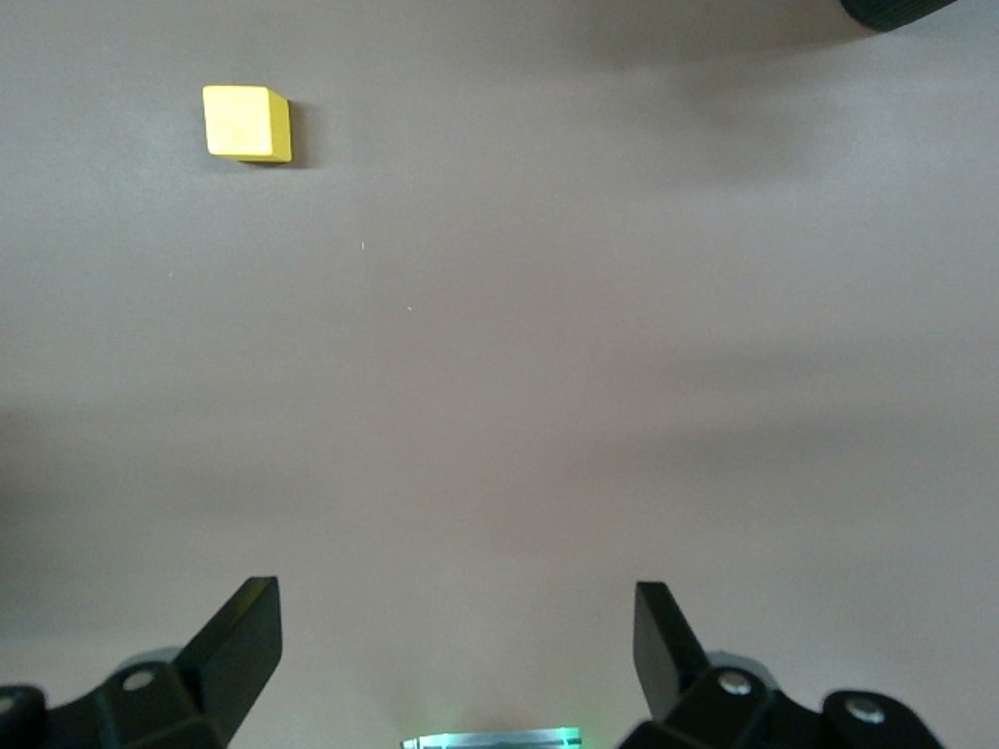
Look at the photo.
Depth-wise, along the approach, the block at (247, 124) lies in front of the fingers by 12.7 in.
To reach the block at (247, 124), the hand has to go left.
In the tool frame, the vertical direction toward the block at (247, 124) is up.
